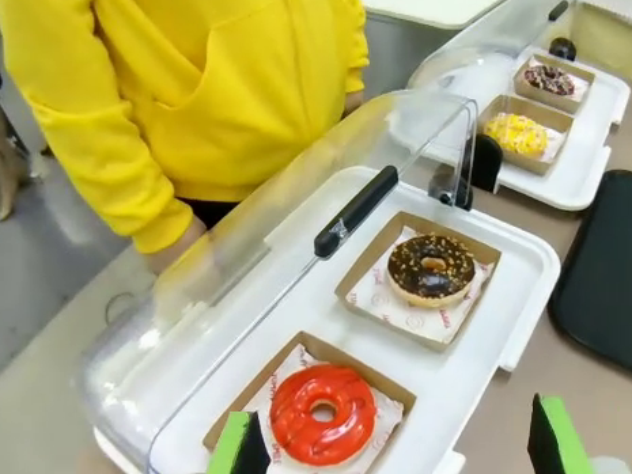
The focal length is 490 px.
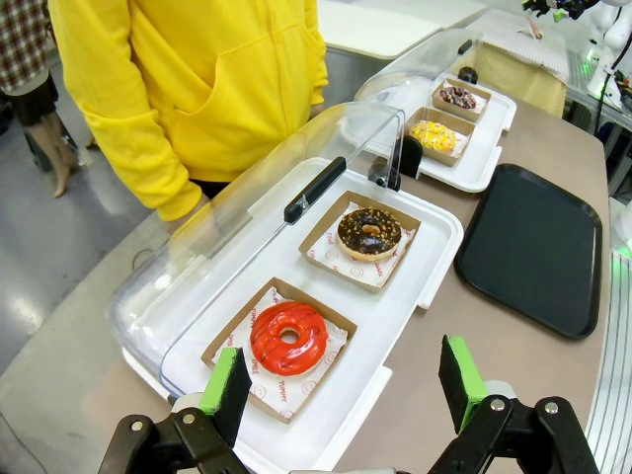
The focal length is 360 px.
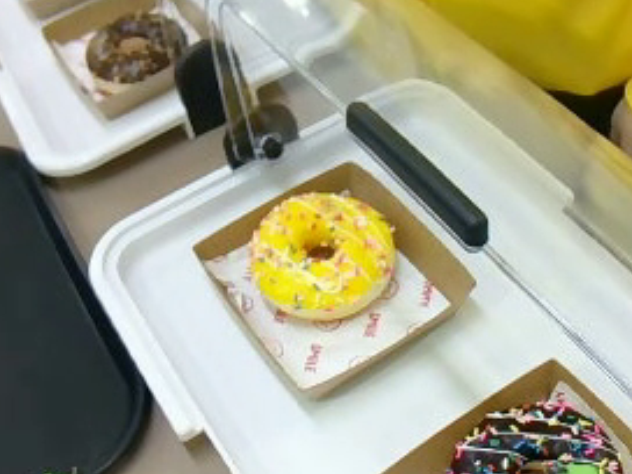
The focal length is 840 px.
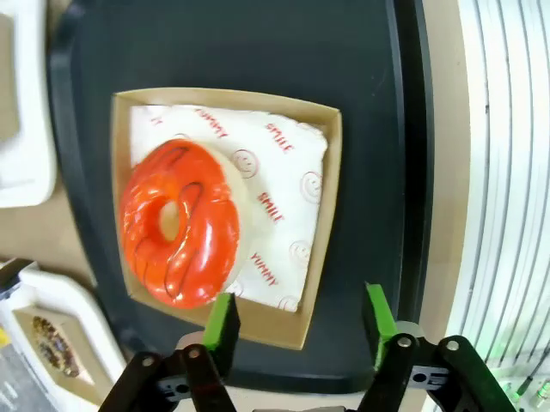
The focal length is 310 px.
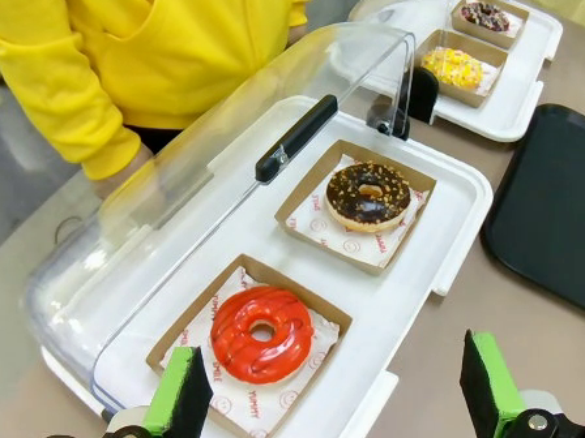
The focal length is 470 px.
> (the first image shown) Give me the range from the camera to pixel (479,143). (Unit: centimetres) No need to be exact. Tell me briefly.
58 centimeters, roughly.
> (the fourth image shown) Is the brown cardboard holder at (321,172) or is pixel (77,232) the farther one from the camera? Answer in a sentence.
I think pixel (77,232).
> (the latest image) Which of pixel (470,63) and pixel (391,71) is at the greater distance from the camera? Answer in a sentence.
The farther one is pixel (470,63).
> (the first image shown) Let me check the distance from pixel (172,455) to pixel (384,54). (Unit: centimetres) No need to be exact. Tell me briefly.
~114 centimeters
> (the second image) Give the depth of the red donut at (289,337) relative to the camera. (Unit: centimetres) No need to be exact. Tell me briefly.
41 centimeters.
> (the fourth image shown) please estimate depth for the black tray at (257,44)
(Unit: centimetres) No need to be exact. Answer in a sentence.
The black tray at (257,44) sits about 17 centimeters away.
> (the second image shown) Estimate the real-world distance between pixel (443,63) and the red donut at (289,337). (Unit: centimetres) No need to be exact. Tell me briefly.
~53 centimeters
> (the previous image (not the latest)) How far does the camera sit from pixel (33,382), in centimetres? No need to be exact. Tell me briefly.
Maybe 38 centimeters.
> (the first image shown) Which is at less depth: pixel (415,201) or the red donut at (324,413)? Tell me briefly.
The red donut at (324,413), I think.
